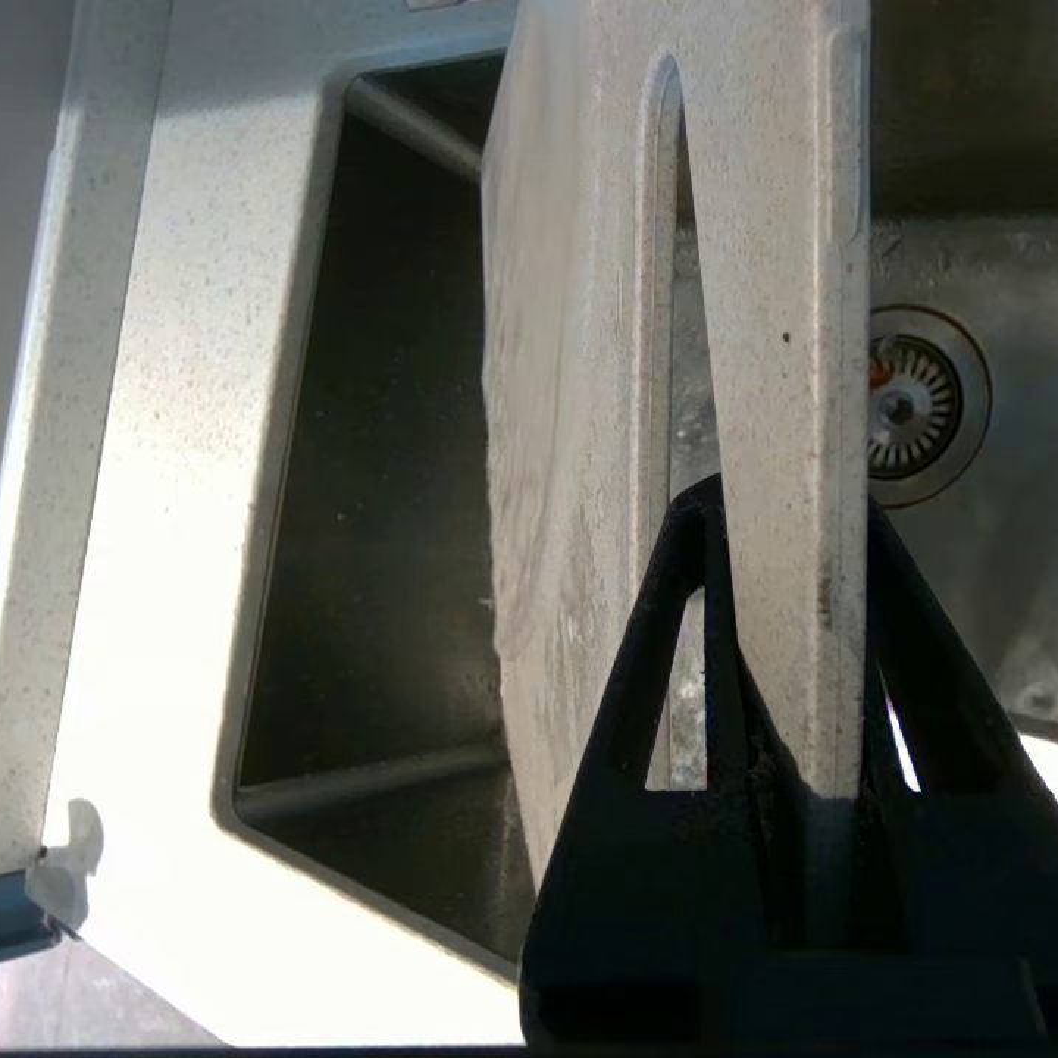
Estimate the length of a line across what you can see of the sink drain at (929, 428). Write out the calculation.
Physical size ≈ 10.6 cm
Edge pixels: (928, 496), (931, 310)
Apparent size = sqrt((931 - 928)^2 + (496 - 310)^2) = 186 px
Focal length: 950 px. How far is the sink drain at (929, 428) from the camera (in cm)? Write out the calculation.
Distance from the camera = focal length * physical size / apparent size = 950 * 10.6 / 186 = 54.1 cm
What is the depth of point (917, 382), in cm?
53.6
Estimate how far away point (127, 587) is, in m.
0.560
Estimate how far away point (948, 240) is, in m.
0.528
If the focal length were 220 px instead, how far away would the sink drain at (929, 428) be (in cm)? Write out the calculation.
Distance from the camera = focal length * physical size / apparent size = 220 * 10.6 / 186 = 12.5 cm
